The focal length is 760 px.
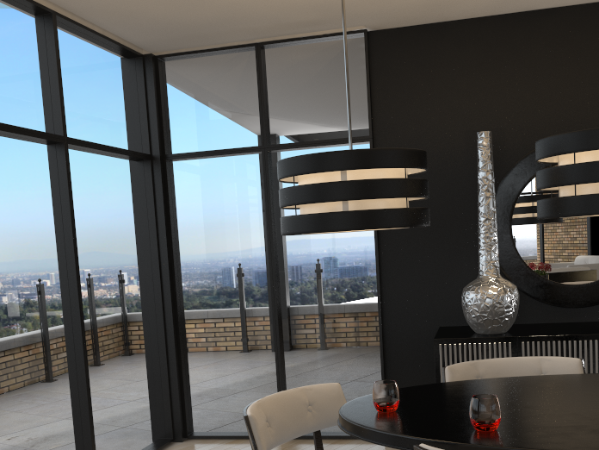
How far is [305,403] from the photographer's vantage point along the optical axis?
9.81ft

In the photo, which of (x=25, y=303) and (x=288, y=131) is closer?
(x=25, y=303)

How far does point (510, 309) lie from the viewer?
14.7ft

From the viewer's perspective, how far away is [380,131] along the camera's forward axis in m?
5.17

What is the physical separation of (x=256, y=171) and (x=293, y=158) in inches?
109

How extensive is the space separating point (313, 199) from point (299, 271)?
109 inches

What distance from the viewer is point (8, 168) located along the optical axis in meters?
3.89

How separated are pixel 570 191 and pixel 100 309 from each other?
3.06 m

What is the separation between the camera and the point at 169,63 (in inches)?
217

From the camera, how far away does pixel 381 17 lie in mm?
4915

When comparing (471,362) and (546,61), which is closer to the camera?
(471,362)

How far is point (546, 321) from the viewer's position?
4.91 metres

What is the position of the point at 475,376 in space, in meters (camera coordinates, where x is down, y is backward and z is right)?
(0.68, -3.37, 0.79)

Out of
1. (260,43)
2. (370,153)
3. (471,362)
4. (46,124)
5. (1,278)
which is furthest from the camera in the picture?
(260,43)

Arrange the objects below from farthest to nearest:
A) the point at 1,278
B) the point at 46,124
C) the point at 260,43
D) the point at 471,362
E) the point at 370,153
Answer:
1. the point at 260,43
2. the point at 46,124
3. the point at 1,278
4. the point at 471,362
5. the point at 370,153

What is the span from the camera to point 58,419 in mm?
4078

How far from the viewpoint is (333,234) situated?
17.2 feet

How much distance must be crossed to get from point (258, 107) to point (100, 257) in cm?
153

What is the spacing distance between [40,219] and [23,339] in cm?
66

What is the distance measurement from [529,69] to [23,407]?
3620 millimetres

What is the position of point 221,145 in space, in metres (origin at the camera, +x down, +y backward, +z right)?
(-0.55, -5.42, -0.54)

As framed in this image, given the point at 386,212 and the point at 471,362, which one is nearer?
the point at 386,212

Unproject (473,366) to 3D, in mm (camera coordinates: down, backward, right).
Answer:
(638, -3386, 789)
